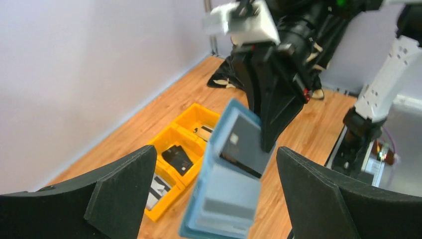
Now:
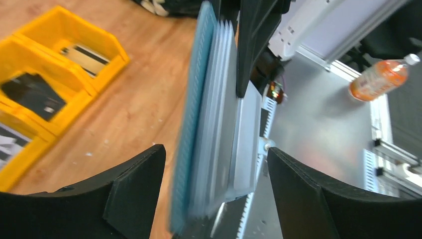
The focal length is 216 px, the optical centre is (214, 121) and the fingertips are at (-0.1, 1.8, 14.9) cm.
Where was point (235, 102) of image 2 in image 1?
[264, 157]
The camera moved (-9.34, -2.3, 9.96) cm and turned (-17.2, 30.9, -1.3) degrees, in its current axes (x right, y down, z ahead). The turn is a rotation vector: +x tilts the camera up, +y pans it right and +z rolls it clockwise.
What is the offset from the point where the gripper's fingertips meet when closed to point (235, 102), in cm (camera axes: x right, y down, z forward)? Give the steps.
Match in image 1: (264, 157)
Lens distortion: small
Corrected for the turn = (264, 157) rotated by (17.2, -30.9, 1.3) degrees = (143, 90)
Disparity in x = 143 − 235 = -92 px
Pixels from centre = 143 − 214 = -71 px
Depth = (focal length × move right − pixels from centre × move ahead) / disparity = (216 × (-9.34) − (-71) × 9.96) / (-92) = (-2017.44 − (-707.16)) / (-92) = -1310.28 / (-92) = 14.2 cm
Right of the camera = (x − centre x) × depth / focal length = (235 − 214) × 14.2 / 216 = 1.4 cm
Down from the camera = (y − centre y) × depth / focal length = (102 − 121) × 14.2 / 216 = -1.2 cm
Offset = (right, down, depth) − fingertips = (1.4, -1.2, 14.2) − (-0.1, 1.8, 14.9) = (1.5, -3.0, -0.7) cm
Between the fingers? no
